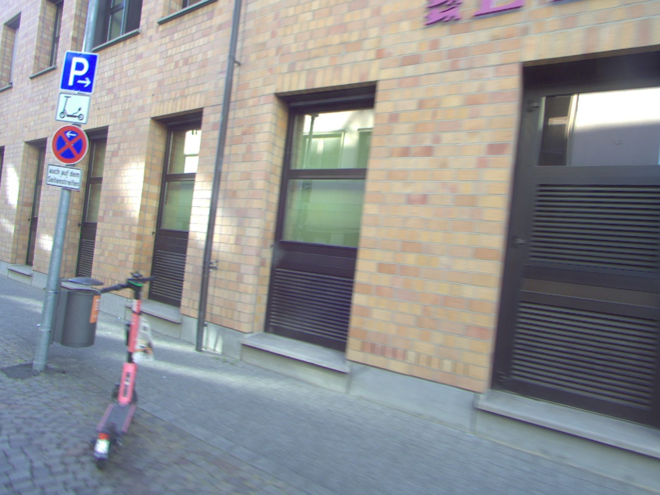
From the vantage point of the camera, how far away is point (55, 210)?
918 centimetres

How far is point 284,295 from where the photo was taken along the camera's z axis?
18.4 ft

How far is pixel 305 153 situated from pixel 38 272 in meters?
7.74

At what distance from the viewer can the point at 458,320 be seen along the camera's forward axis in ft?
13.6

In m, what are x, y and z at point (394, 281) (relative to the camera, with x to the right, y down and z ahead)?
(0.70, 0.36, 4.48)

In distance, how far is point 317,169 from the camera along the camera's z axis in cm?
551

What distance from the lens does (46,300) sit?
7994 mm

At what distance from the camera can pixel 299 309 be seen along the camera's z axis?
5458 millimetres

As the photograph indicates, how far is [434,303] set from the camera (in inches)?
167

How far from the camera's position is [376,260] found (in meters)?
4.60

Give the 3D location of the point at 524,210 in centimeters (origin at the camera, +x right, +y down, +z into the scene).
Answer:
(201, -36, 427)

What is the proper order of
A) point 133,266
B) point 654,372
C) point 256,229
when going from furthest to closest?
point 133,266, point 256,229, point 654,372

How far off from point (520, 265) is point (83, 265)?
8.95 meters

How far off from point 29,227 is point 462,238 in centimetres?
1160

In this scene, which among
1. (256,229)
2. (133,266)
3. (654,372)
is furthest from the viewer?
(133,266)

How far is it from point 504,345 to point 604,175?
1.84 metres

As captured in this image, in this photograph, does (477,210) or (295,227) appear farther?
(295,227)

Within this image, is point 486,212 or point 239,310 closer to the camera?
point 486,212

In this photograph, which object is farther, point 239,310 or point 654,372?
point 239,310

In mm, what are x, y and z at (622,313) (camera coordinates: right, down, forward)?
(2690, 584, 3809)

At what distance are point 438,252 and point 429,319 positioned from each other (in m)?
0.67

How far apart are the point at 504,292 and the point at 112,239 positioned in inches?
270

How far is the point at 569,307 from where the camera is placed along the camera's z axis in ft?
13.1
